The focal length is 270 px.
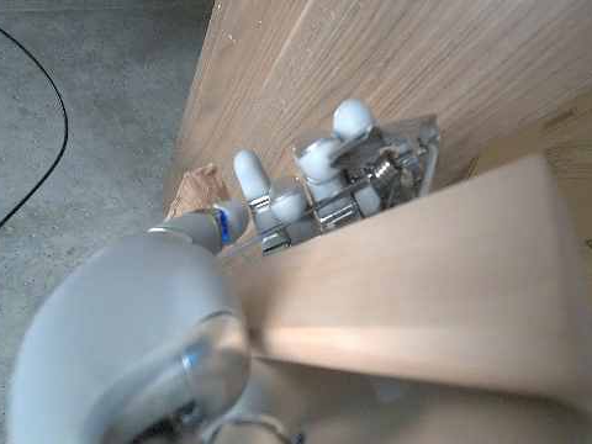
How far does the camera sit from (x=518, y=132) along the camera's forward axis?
220 millimetres

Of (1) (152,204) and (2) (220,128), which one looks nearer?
(2) (220,128)

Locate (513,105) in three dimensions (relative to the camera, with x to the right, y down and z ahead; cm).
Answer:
(17.2, -8.4, 22.0)

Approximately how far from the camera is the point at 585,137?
15.6cm

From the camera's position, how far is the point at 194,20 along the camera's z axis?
1.148 metres

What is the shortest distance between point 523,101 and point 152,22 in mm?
1225

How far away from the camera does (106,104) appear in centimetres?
81.5

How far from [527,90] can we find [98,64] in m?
1.068

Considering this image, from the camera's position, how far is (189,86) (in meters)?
0.998

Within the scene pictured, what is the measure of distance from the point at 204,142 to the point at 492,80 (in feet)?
1.399

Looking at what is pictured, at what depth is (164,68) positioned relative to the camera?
97.5cm

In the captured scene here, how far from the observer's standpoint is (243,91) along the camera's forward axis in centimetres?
38.6

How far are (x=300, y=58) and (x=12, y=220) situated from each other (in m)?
0.713

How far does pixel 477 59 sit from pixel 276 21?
0.207 metres

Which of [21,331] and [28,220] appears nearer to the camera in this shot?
[21,331]

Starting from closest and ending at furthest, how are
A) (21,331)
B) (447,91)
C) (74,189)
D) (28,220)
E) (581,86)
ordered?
1. (581,86)
2. (447,91)
3. (21,331)
4. (28,220)
5. (74,189)

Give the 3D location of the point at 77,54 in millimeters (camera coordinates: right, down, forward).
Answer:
(-652, -456, 826)

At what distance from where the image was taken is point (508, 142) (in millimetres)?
215

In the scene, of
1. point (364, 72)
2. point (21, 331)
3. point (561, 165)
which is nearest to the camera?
point (561, 165)

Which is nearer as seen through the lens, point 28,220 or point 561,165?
point 561,165

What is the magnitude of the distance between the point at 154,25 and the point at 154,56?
0.147 metres

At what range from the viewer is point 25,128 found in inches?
26.88

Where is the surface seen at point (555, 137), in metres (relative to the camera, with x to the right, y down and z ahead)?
(0.158, -0.047, 0.169)
